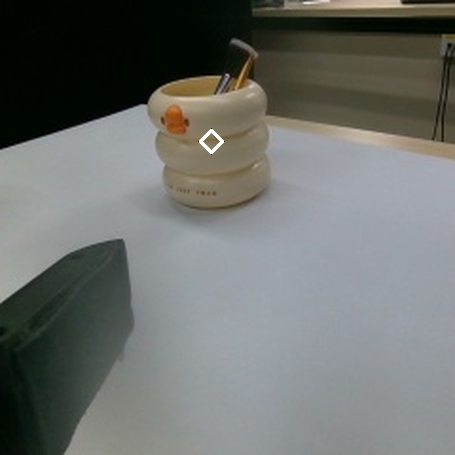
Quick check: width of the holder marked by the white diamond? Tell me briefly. About 96 millimetres.
